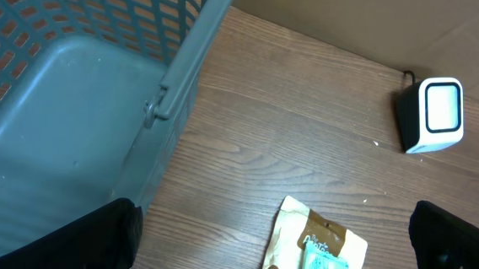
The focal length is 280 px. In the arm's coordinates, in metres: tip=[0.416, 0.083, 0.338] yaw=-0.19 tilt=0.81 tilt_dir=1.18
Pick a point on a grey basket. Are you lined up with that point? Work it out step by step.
Grey basket: pixel (108, 28)
Spot straight below the gripper: (219, 211)
Error right in the picture ≈ -0.179 m
Error up in the picture ≈ 0.246 m
Picture right, in the arm's axes = (cos(yaw), sin(yaw)) = (cos(-0.19), sin(-0.19)) = (0.982, -0.189)
Picture up, in the arm's axes = (-sin(yaw), cos(yaw)) = (0.189, 0.982)
Move = error right · picture right + error up · picture up = -0.179 · (0.982, -0.189) + 0.246 · (0.189, 0.982) = (-0.129, 0.275) m
New position = tip + move = (0.416, 0.083) + (-0.129, 0.275) = (0.287, 0.358) m
Length of the move = √((-0.129)² + 0.275²) = 0.304 m
Lined up (within 0.02 m)? 0.304 ≥ 0.02, so no
